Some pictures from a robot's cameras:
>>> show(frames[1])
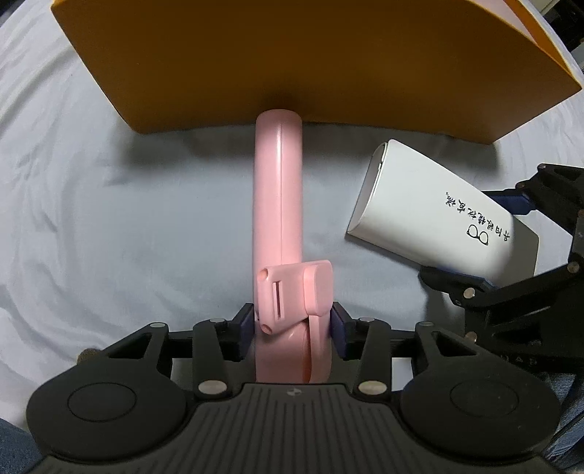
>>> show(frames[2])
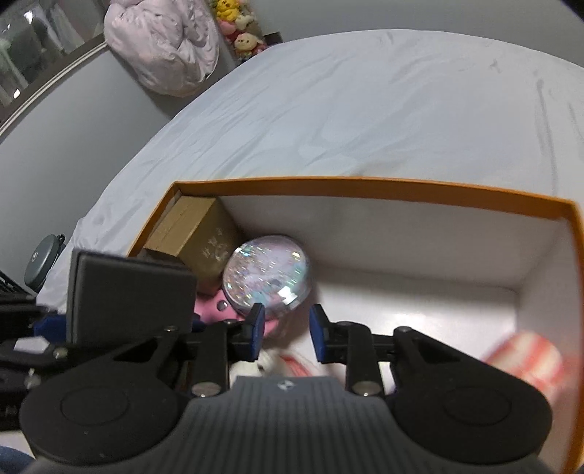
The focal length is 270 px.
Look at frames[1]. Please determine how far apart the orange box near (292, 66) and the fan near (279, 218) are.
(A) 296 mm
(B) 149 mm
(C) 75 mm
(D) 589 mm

C

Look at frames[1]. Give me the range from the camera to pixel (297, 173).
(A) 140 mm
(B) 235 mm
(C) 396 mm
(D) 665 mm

A

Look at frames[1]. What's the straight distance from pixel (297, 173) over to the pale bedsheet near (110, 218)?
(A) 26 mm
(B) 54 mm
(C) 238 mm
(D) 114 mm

D

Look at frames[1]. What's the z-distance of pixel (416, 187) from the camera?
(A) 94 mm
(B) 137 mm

B

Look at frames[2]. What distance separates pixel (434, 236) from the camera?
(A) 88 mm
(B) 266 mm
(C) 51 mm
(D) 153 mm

D

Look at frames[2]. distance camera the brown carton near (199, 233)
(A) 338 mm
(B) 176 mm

B

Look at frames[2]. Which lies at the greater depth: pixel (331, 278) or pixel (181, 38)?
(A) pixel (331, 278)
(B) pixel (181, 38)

B

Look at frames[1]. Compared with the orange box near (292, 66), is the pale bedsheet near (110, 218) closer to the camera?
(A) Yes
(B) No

B

